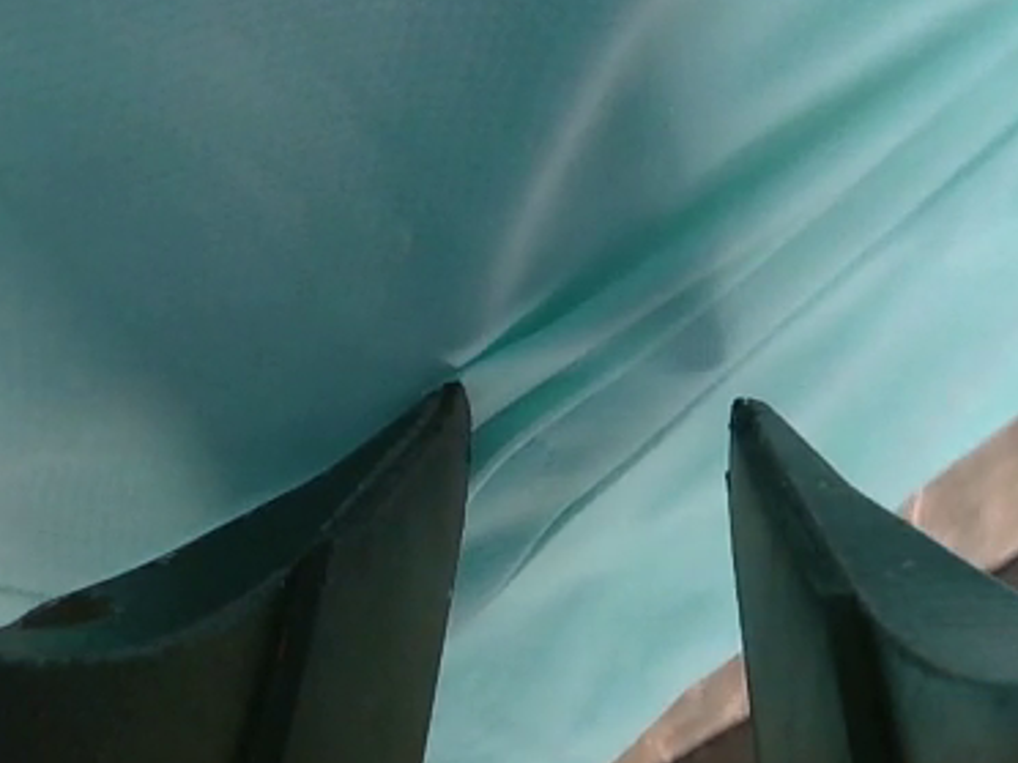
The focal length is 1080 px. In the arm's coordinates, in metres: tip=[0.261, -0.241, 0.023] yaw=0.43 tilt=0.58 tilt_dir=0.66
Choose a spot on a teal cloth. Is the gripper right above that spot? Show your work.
Teal cloth: at (296, 25)
Going straight down, the gripper lands at: (563, 378)
Gap right in the image ~ -0.026 m
Gap up in the image ~ 0.064 m
Image right, in the arm's axes = (cos(yaw), sin(yaw)) = (cos(0.43), sin(0.43)) = (0.909, 0.417)
Image up, in the arm's axes = (-sin(yaw), cos(yaw)) = (-0.417, 0.909)
Move = gap right * image right + gap up * image up = -0.026 * (0.909, 0.417) + 0.064 * (-0.417, 0.909) = (-0.050, 0.047) m
New position = tip + move = (0.261, -0.241) + (-0.050, 0.047) = (0.211, -0.194) m
Distance to move = sqrt((-0.050)**2 + 0.047**2) = 0.069 m
Lined up (within 0.02 m)? 0.069 >= 0.02, so no
